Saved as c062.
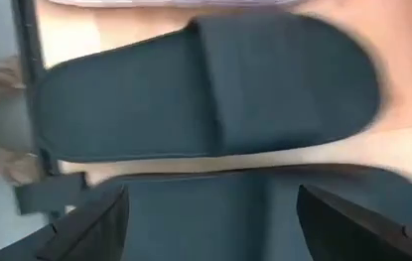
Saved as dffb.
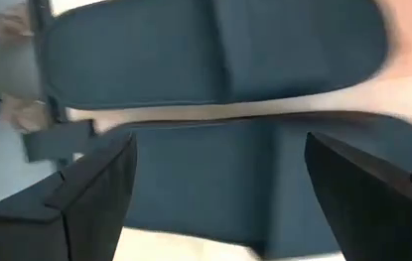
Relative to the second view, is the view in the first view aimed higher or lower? Higher
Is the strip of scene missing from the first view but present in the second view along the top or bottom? Bottom
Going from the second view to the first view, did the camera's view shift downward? No
